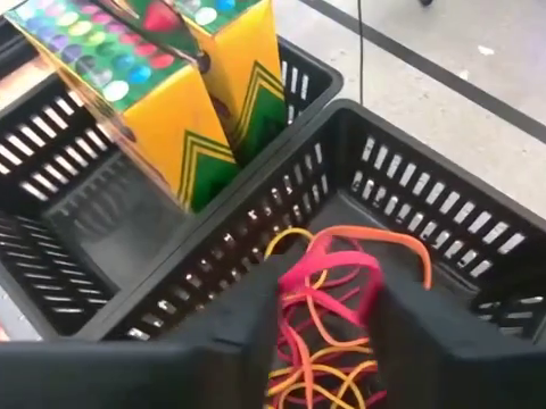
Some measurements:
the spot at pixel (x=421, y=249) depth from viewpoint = 17.0 cm
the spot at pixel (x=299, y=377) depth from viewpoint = 15.3 cm
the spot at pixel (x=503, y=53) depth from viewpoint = 144.6 cm
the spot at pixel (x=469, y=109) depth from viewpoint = 134.4 cm
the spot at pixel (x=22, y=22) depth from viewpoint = 12.8 cm
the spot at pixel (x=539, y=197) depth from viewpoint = 116.5 cm
